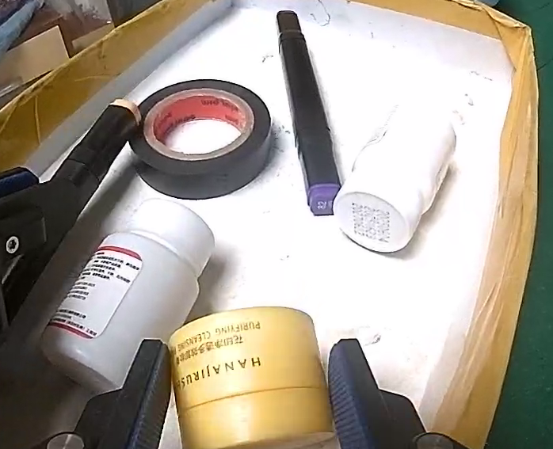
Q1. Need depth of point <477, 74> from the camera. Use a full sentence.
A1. Point <477, 74> is at a depth of 24.3 cm.

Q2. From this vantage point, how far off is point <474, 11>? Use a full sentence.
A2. Point <474, 11> lies at roughly 21.8 cm from the camera.

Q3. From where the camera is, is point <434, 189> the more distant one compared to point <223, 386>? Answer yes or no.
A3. Yes.

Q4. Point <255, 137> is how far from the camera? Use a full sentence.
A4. Looking through the camera, point <255, 137> is about 19.2 cm away.

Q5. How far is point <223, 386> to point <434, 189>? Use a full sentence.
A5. The distance of point <223, 386> from point <434, 189> is about 10.9 cm.

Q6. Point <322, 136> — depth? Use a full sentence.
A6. In camera coordinates, point <322, 136> has a depth of 19.6 cm.

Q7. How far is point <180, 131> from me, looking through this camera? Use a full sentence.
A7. The distance between the camera and point <180, 131> comes out to 21.1 cm.

